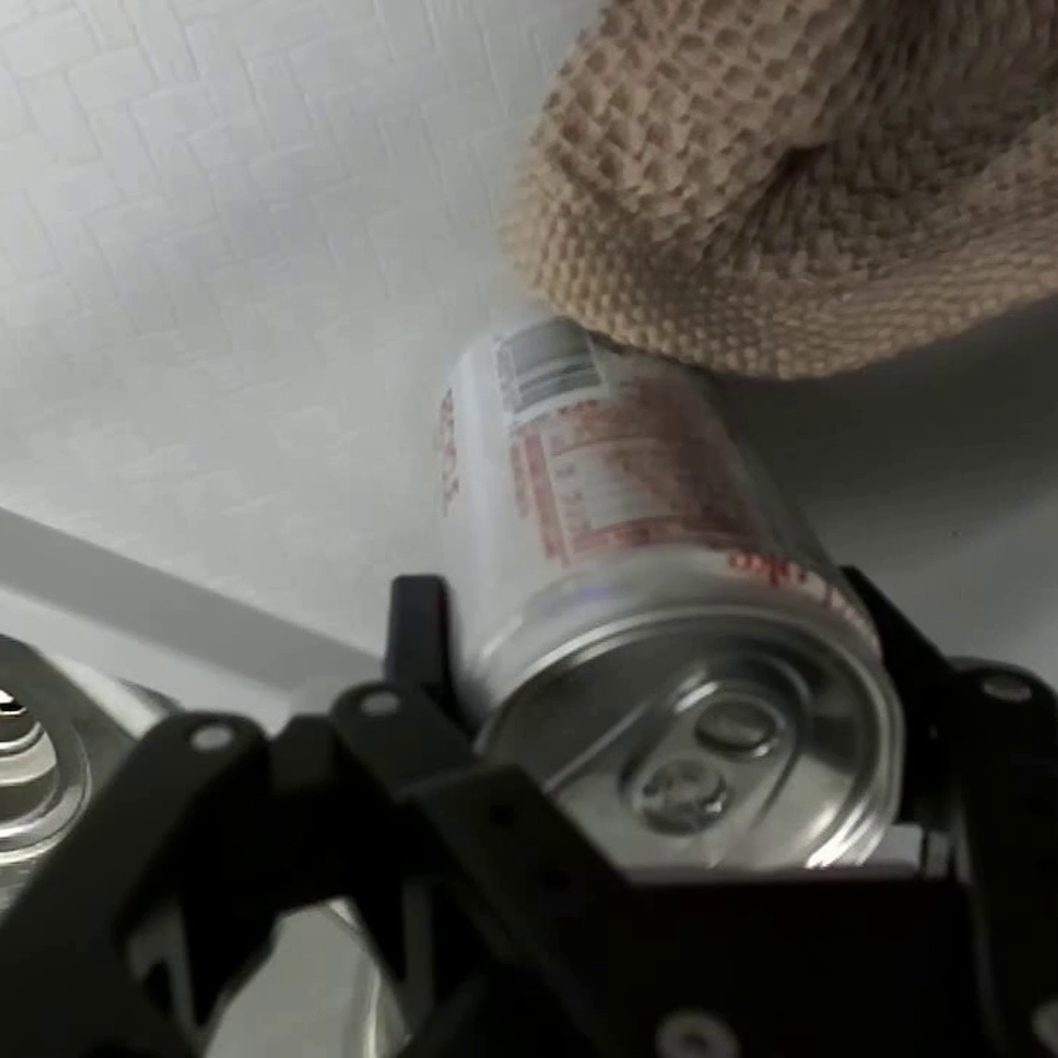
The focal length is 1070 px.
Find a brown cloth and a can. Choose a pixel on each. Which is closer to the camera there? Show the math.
Brown cloth: at (835, 174), depth: about 18.1 cm
Can: at (672, 681), depth: about 13.3 cm
Depths: 13.3 < 18.1
Answer: can
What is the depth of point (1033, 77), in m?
0.162
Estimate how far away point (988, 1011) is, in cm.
7.2
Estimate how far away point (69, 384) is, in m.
0.216
